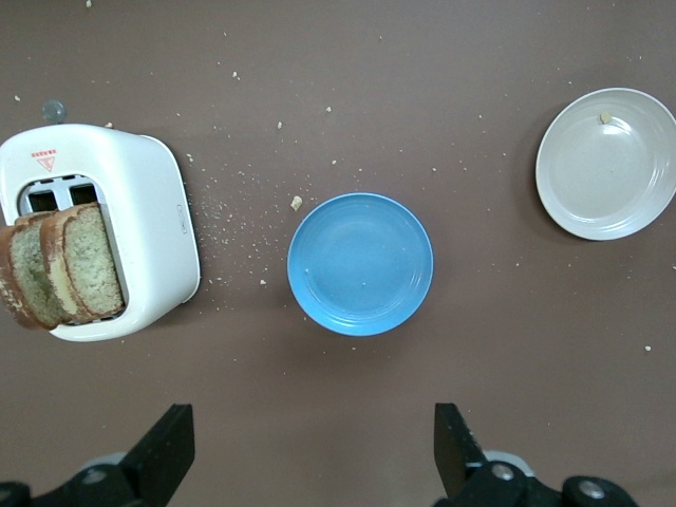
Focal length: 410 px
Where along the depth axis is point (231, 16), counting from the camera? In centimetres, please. 52.4 cm.
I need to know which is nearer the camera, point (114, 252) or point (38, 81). Point (114, 252).
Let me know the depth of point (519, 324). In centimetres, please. 59.9 cm.
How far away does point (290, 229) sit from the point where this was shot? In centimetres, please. 57.1 cm.
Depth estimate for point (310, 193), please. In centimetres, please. 56.3 cm.
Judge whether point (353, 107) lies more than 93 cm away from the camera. No.
